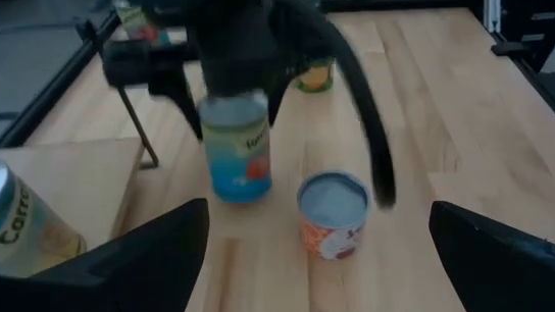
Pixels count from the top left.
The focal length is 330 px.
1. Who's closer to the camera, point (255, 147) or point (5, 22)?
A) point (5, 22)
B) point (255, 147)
B) point (255, 147)
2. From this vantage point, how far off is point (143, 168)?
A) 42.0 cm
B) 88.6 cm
A) 42.0 cm
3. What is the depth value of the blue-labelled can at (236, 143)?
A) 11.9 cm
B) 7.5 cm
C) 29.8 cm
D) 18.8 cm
C) 29.8 cm
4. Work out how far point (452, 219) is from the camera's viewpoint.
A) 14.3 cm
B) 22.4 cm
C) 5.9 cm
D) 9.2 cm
D) 9.2 cm
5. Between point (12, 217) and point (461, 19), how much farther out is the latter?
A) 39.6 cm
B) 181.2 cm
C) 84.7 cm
A) 39.6 cm
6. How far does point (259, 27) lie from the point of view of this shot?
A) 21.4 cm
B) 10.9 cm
A) 21.4 cm
